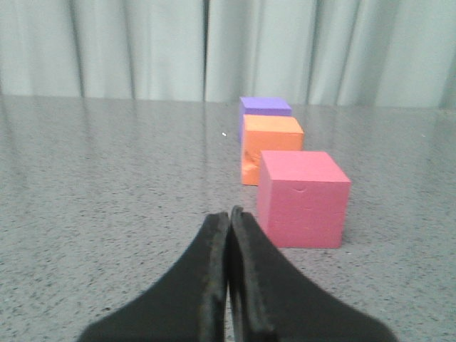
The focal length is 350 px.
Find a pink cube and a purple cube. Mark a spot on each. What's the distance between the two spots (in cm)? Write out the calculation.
Pink cube: at (303, 188), depth ≈ 25.9 cm
Purple cube: at (257, 106), depth ≈ 45.6 cm
Difference in the image plane ≈ 9.0 cm
Depth difference = 45.6 - 25.9 = 19.7 cm
Total distance = √(difference in the image plane² + depth difference²) = √(9.0² + 19.7²) = 21.7 cm
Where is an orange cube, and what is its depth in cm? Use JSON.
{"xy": [269, 133], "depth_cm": 35.4}
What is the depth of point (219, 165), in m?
0.424
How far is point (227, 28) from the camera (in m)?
0.662
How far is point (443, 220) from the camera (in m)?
0.326
